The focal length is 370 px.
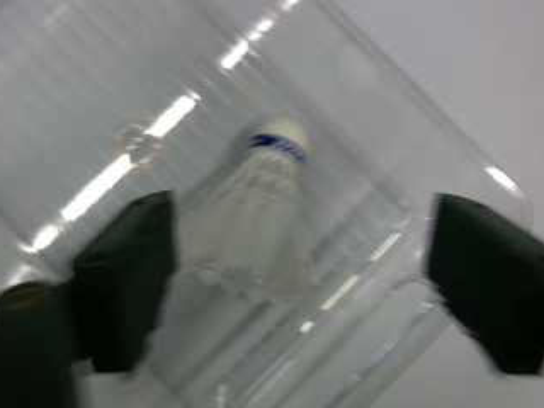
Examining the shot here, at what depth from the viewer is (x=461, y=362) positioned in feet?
0.61

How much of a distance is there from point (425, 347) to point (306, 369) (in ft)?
0.20

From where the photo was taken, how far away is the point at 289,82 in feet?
0.61

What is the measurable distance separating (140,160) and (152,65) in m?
0.05

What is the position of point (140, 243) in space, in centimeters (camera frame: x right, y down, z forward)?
(-2.7, 0.8, 7.6)

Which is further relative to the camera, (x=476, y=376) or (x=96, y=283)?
(x=476, y=376)

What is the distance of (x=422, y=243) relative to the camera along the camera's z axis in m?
0.19

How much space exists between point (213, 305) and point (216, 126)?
0.290 ft

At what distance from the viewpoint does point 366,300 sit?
18.4 centimetres

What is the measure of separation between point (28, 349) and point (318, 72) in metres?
0.17

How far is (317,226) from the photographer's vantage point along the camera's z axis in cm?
18.4

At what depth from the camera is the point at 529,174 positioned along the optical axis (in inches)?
7.45

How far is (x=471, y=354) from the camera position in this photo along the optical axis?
0.607 feet

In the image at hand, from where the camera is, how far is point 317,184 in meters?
0.18

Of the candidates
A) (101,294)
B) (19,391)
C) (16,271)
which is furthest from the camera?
(16,271)

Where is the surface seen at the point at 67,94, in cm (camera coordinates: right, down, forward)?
(-10.2, -5.5, 18.2)

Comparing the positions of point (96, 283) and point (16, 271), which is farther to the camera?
point (16, 271)
